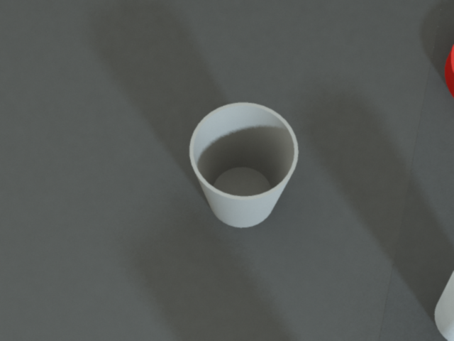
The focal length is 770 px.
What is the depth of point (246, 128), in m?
0.666
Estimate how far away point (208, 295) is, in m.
0.669
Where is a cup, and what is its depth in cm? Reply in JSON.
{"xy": [243, 161], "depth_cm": 70.9}
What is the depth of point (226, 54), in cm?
77.4
